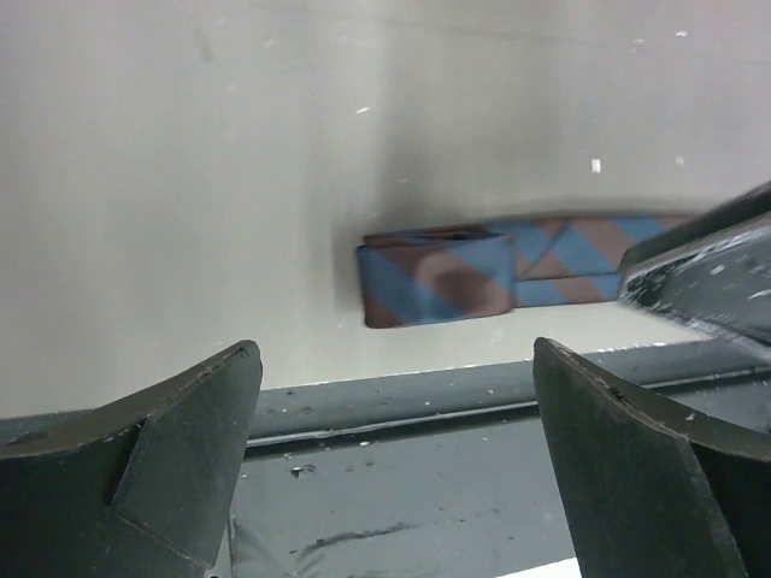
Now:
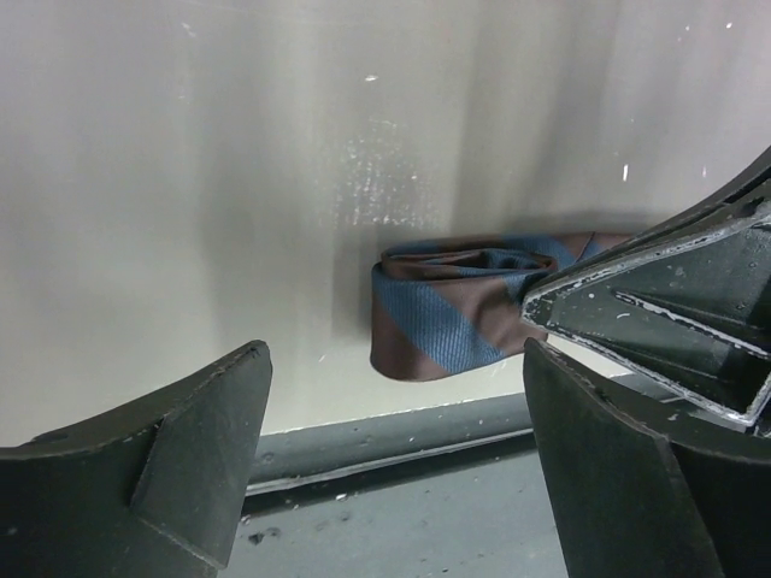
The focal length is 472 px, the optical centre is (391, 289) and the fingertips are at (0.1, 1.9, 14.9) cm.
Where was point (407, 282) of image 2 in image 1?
[384, 254]
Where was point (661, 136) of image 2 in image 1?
[630, 133]
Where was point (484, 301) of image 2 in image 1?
[453, 272]
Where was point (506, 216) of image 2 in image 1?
[482, 205]
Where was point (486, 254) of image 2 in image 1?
[457, 235]
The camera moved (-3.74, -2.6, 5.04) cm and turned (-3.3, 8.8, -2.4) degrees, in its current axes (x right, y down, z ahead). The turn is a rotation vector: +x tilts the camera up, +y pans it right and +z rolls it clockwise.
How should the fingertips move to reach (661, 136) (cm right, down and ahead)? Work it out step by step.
Match in image 1: (630, 133)
Lens distortion: small
With the camera's turn undone = (630, 133) rotated by (3.3, -8.8, 2.4) degrees = (555, 122)
Shift in x = 555 - 661 = -106 px
Pixels from centre = 555 - 391 = 164 px
Depth = (focal length × move right - pixels from centre × move ahead) / shift = (472 × (-3.74) - 164 × 5.04) / (-106) = (-1765.28 - 826.56) / (-106) = -2591.84 / (-106) = 24.5 cm
Right of the camera ≈ 14.2 cm
Down from the camera ≈ -8.1 cm
From the fingertips = (right, down, depth) - fingertips = (14.2, -8.1, 24.5) - (0.1, 1.9, 14.9) = (14.1, -10.0, 9.6) cm
Between the fingers? no
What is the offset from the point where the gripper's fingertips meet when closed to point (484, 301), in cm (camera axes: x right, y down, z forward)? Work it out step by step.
Match in image 1: (453, 272)
Lens distortion: small
With the camera's turn undone = (453, 272) rotated by (3.3, -8.8, 2.4) degrees = (381, 246)
Shift in x = 381 - 484 = -103 px
Pixels from centre = 381 - 391 = -10 px
Depth = (focal length × move right - pixels from centre × move ahead) / shift = (472 × (-3.74) - (-10) × 5.04) / (-103) = (-1765.28 - (-50.4)) / (-103) = -1714.88 / (-103) = 16.6 cm
Right of the camera = (x - centre x) × depth / focal length = (484 - 391) × 16.6 / 472 = 3.3 cm
Down from the camera = (y - centre y) × depth / focal length = (301 - 289) × 16.6 / 472 = 0.4 cm
From the fingertips = (right, down, depth) - fingertips = (3.3, 0.4, 16.6) - (0.1, 1.9, 14.9) = (3.2, -1.5, 1.7) cm
Between the fingers? no
